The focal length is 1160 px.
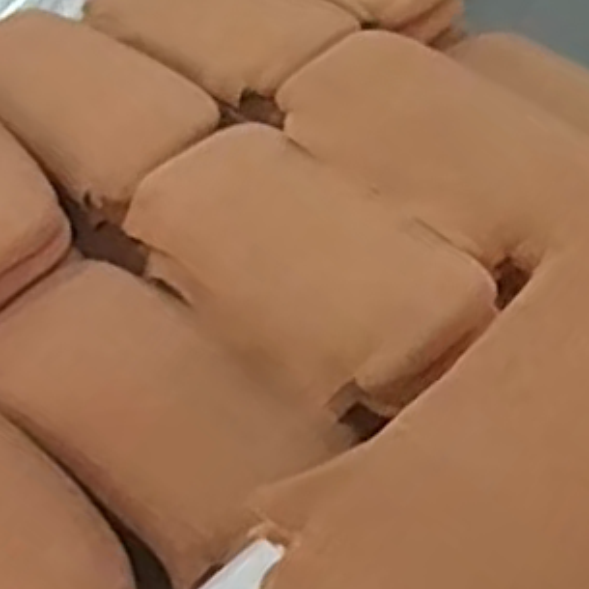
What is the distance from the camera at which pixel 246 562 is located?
89.8 centimetres

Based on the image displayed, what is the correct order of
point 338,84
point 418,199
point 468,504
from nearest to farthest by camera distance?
1. point 468,504
2. point 418,199
3. point 338,84

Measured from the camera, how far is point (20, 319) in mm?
1365

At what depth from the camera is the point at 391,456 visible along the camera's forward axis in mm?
732

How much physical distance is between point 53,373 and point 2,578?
0.892ft

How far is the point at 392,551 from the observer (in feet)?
2.296

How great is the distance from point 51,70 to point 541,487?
1.080 m

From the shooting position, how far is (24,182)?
1.436 meters

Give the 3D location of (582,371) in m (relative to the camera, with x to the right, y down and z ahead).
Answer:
(0.182, 0.049, 0.728)

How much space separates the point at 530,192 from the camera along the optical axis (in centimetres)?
133.5

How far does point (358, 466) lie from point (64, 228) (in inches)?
29.81

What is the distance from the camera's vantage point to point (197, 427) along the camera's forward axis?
1.231 meters

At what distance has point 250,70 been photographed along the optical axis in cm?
151.4

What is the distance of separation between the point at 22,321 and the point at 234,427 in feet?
1.028

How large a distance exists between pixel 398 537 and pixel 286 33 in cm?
99.6

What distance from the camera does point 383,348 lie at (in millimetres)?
1160

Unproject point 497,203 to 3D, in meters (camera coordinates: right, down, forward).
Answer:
(0.234, -0.105, 1.321)

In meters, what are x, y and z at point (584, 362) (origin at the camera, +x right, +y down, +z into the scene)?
(0.185, 0.043, 0.733)

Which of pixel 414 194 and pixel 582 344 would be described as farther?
pixel 414 194

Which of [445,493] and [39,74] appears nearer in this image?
[445,493]

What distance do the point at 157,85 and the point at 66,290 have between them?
304 mm

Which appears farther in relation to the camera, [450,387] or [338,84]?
[338,84]

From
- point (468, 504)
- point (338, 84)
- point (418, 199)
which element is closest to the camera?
point (468, 504)
